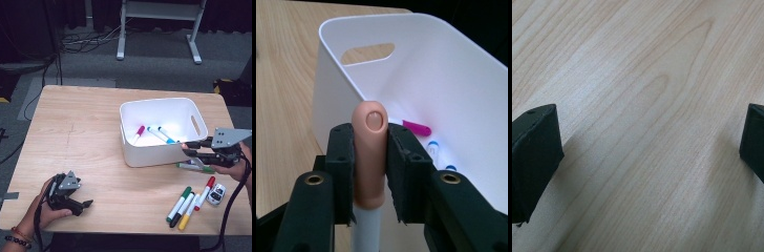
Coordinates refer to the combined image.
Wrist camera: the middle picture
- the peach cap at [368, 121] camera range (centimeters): 10
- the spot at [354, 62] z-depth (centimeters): 44
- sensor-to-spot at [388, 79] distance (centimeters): 35
